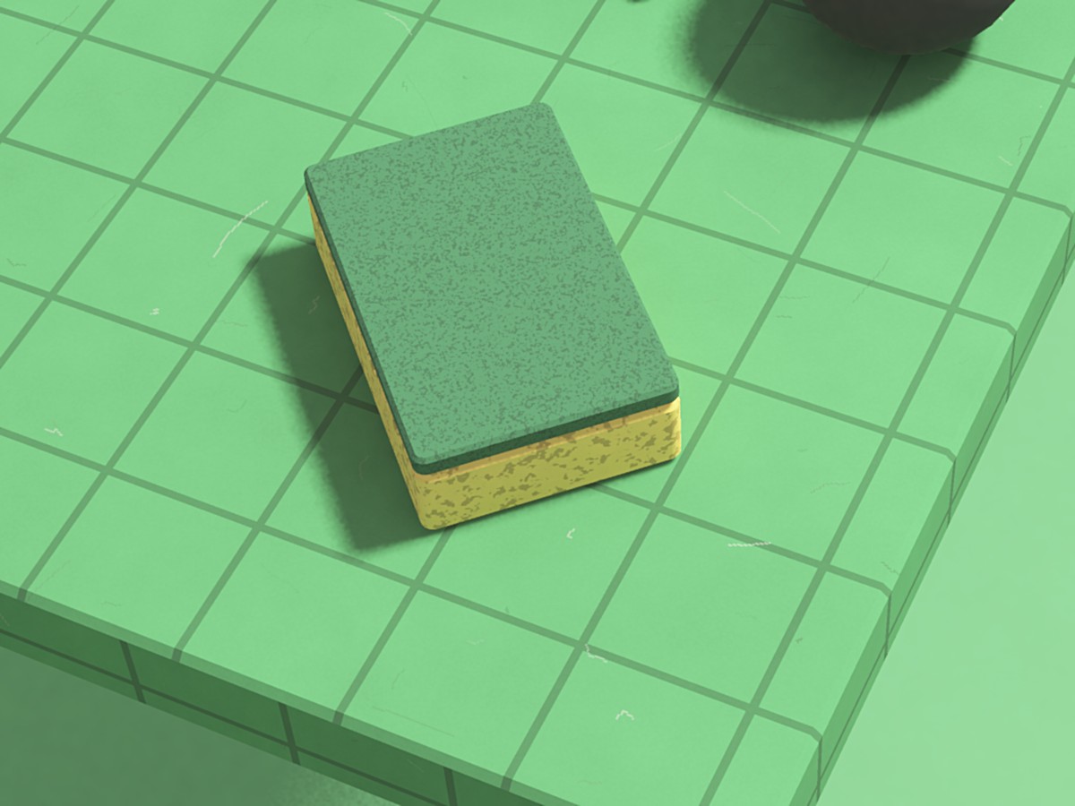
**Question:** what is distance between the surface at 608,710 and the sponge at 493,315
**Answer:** 9.6 centimetres

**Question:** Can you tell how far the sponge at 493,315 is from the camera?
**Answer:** 63.6 centimetres

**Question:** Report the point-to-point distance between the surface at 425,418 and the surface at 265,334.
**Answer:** 7.0 centimetres

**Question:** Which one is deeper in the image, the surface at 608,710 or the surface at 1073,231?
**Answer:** The surface at 1073,231

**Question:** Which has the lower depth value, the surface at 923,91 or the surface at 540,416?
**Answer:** The surface at 540,416

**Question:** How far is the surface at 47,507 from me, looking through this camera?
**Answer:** 64.4 centimetres

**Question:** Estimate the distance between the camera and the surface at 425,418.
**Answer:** 61.8 centimetres

